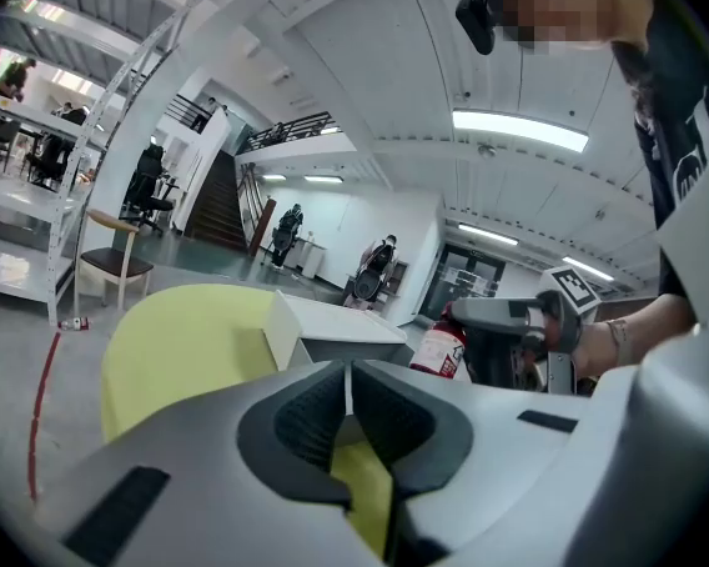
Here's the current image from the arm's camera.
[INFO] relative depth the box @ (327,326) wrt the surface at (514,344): 0.11 meters
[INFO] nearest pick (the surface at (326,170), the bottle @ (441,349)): the bottle @ (441,349)
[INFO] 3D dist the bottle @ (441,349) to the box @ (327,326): 0.16 meters
